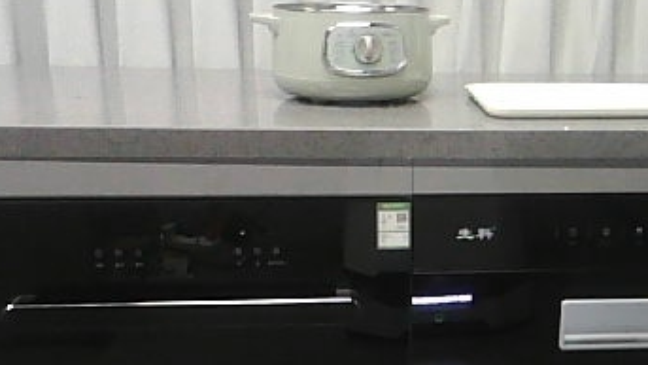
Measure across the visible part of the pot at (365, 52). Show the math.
True span ≈ 23.0 cm
Edge pixels: (274, 52), (431, 52)
Span in pixels = 431 - 274 = 157 px
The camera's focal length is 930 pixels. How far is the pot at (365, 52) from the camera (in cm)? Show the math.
Distance = focal length × true span / span in pixels = 930 × 23.0 / 157 = 136.2 cm
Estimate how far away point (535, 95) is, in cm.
145.5
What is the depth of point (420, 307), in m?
1.279
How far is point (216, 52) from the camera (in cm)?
175.3
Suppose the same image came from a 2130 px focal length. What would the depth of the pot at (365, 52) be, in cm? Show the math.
Distance = focal length × true span / span in pixels = 2130 × 23.0 / 157 = 312.0 cm
